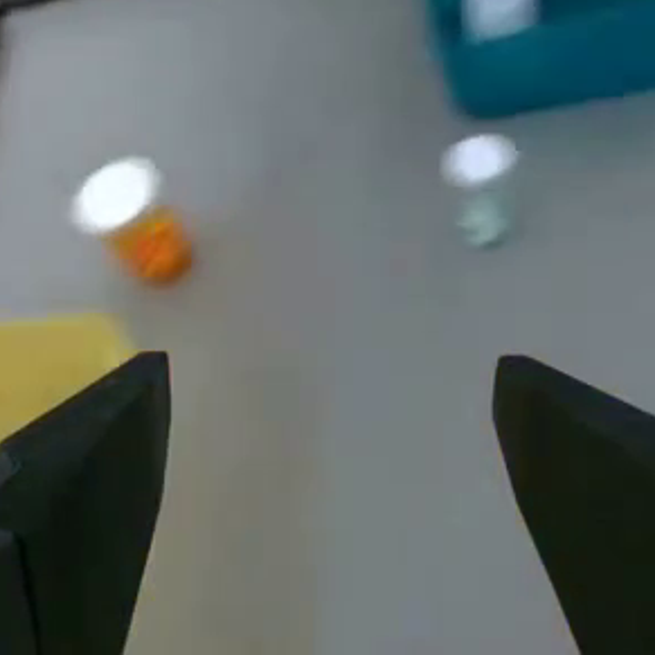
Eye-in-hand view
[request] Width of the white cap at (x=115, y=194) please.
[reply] about 0.053 metres
